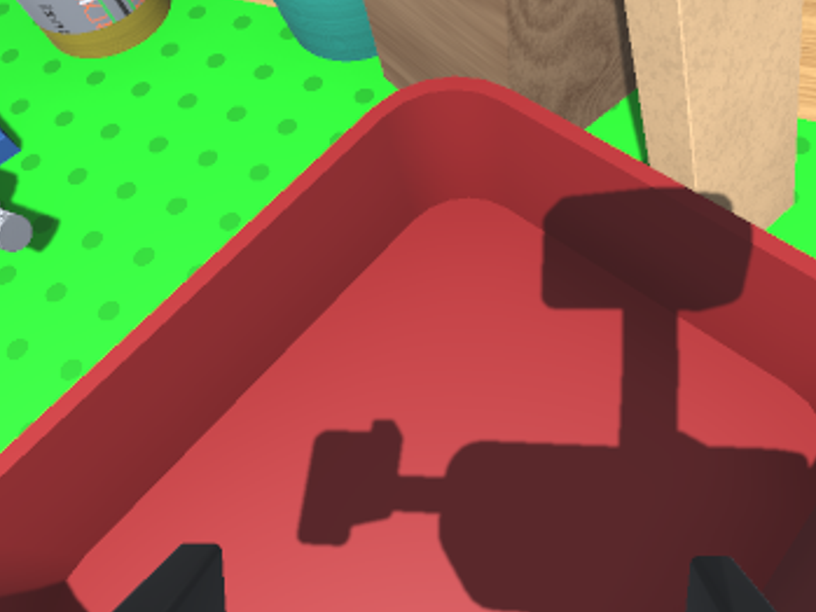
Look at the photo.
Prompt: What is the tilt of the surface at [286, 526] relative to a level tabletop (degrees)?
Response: Approximately 0 degrees.

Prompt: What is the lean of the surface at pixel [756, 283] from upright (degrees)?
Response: Approximately 0 degrees.

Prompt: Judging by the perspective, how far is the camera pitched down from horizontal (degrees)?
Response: Approximately 61 degrees.

